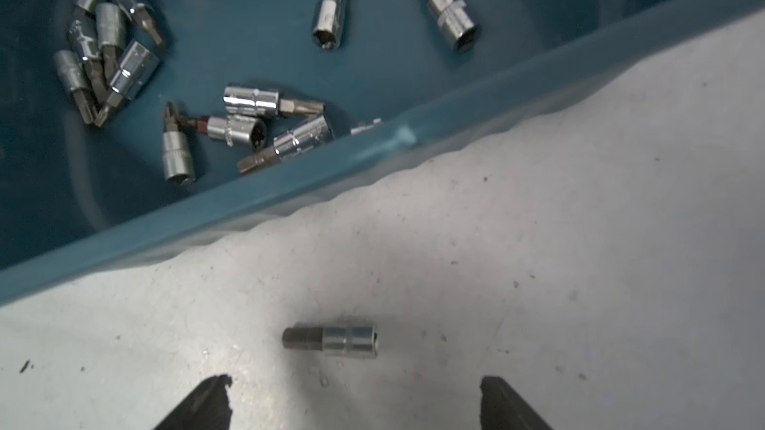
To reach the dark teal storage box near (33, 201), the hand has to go left.
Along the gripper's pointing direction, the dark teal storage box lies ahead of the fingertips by 4.6 centimetres.
